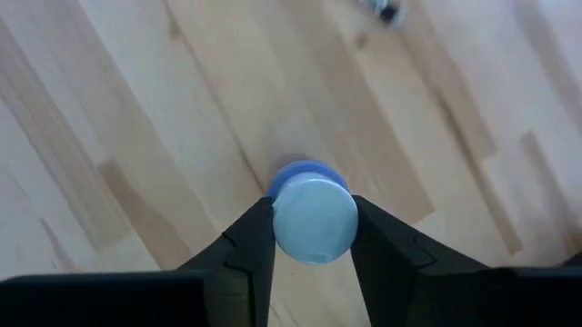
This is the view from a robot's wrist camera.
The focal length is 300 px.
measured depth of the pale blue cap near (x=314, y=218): 3.6 in
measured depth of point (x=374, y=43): 7.0 in
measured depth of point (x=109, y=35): 6.8 in
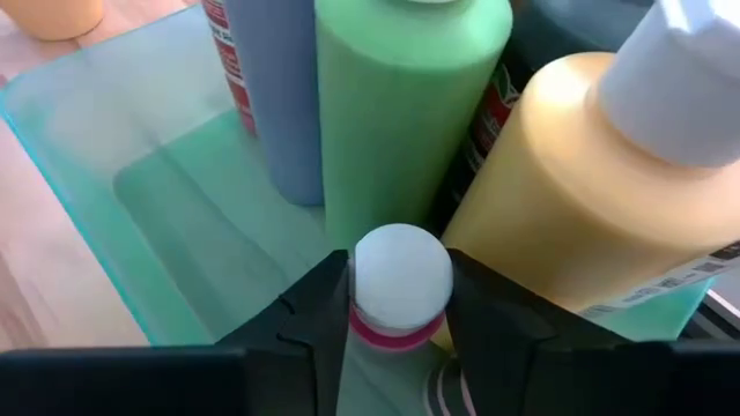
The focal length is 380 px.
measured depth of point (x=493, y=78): 4.1 in
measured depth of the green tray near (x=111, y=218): 7.7 in
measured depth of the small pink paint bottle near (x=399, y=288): 3.5 in
